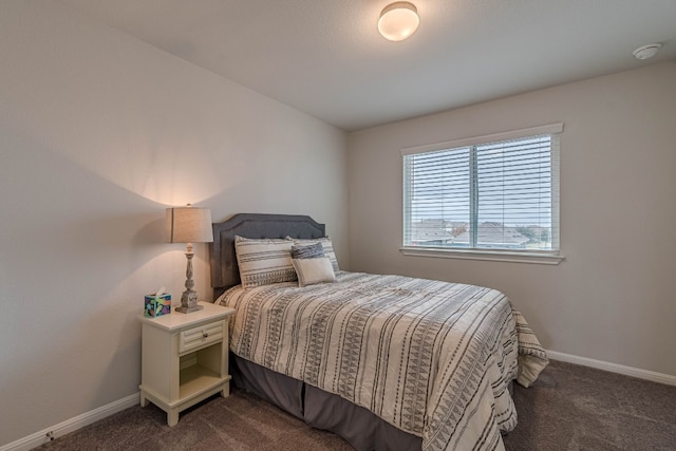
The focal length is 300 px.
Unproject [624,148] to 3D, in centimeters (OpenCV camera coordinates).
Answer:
(240, -64, 254)

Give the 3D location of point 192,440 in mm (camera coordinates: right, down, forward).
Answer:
(-822, 1220, 1721)

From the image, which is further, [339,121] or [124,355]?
[339,121]

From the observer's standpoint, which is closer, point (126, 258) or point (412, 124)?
point (126, 258)

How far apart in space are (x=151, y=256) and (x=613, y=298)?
373 centimetres

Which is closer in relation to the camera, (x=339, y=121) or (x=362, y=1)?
(x=362, y=1)

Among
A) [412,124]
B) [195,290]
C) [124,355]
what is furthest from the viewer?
[412,124]

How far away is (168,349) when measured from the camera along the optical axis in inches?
73.5

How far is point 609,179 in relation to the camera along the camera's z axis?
8.53 ft

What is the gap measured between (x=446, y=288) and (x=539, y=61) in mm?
1937

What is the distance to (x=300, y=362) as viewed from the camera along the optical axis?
190 cm

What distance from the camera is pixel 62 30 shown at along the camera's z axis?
1812mm

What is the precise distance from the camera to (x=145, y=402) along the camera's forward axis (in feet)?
6.76

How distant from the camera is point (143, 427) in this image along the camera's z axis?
1.84m

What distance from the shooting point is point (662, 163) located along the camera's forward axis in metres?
2.41

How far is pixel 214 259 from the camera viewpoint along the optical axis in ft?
8.33

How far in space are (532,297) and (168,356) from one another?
3.11 metres

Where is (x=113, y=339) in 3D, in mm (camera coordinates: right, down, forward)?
(-1475, 750, 1997)

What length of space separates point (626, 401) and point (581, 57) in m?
2.54

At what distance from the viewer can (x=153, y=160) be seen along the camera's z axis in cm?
223

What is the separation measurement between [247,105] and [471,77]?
2.05 meters

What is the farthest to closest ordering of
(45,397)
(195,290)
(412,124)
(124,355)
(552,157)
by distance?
(412,124) > (552,157) > (195,290) > (124,355) > (45,397)

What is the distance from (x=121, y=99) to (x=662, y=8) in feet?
11.3
